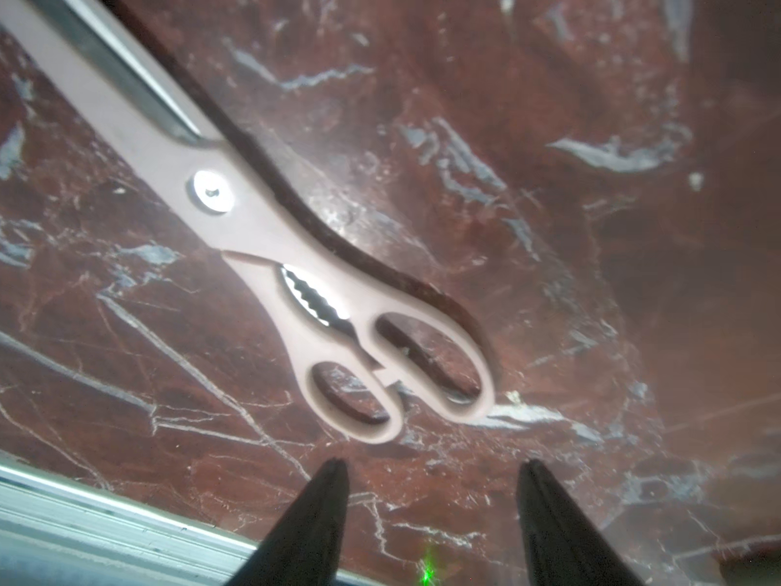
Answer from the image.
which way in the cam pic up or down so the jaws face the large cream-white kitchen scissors Up
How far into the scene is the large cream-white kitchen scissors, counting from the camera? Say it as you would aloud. Nine centimetres
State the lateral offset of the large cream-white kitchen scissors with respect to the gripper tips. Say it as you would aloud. Left: nine centimetres
